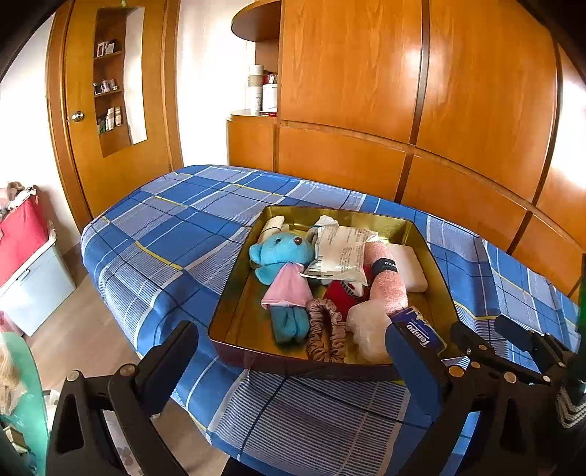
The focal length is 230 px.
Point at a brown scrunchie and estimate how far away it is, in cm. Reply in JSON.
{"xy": [318, 308], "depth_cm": 25.0}
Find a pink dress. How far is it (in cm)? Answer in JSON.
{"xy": [289, 288], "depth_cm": 25.4}
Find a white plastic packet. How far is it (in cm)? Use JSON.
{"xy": [338, 260], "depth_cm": 25.9}
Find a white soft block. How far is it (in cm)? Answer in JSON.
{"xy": [410, 270], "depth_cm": 30.4}
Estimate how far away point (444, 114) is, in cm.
34.2
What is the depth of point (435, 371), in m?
0.061
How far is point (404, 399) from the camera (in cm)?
17.9
